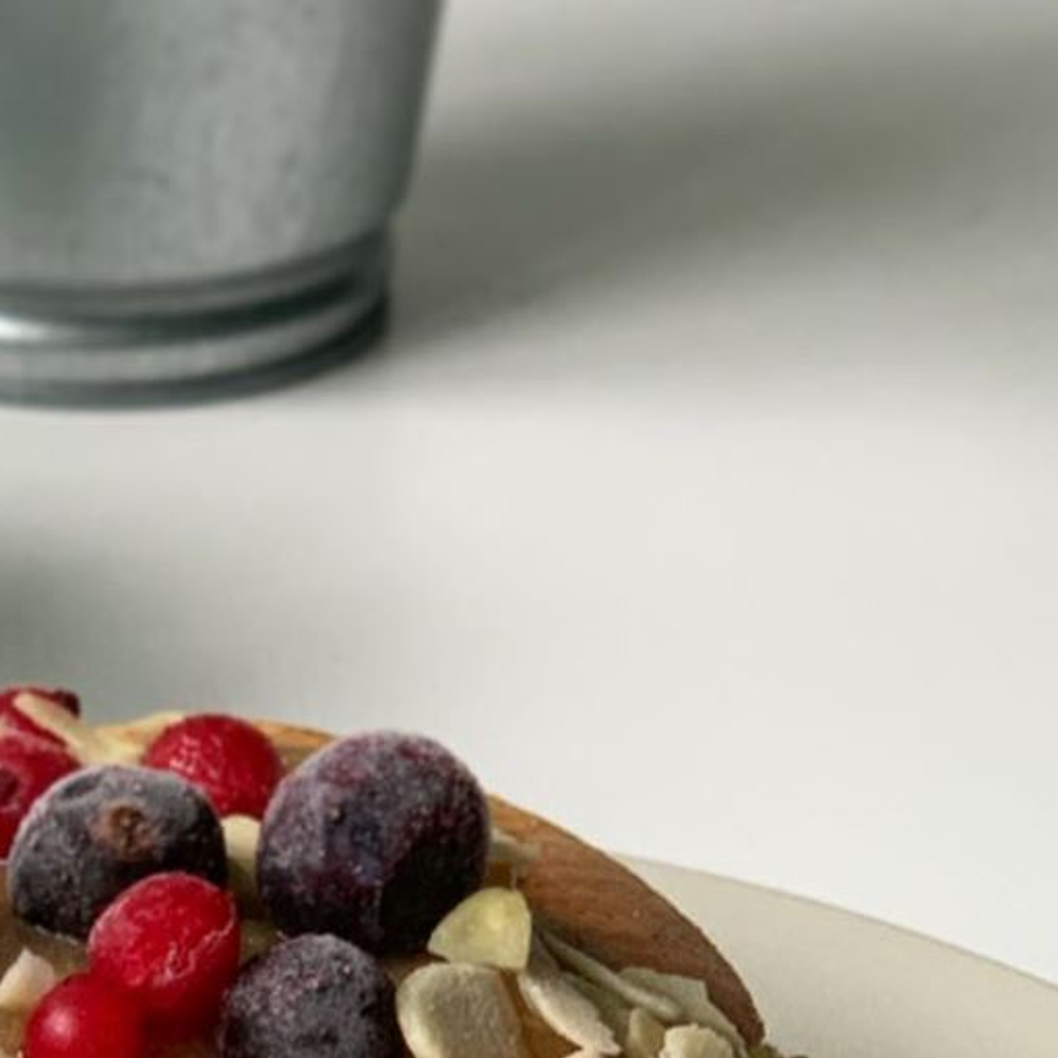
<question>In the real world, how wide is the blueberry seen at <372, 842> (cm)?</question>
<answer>1.6</answer>
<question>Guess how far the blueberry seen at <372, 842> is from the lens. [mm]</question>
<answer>366</answer>
